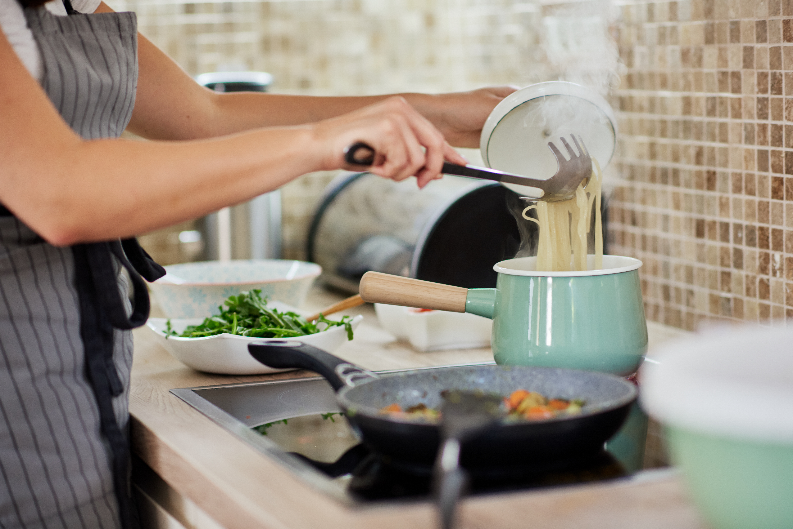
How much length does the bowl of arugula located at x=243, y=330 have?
roughly 0.25 meters
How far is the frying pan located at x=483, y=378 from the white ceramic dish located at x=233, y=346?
roughly 0.40 meters
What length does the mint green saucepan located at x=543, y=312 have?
roughly 0.31 meters
